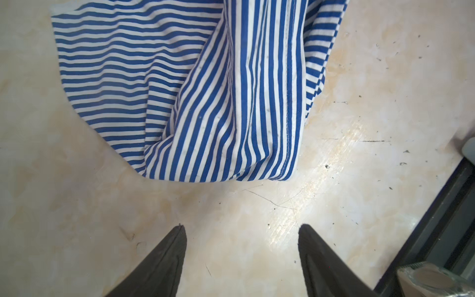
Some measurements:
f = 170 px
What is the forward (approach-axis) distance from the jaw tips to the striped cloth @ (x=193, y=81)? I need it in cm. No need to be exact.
Approximately 10 centimeters.
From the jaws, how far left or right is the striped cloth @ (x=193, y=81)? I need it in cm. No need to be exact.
4 centimeters left.
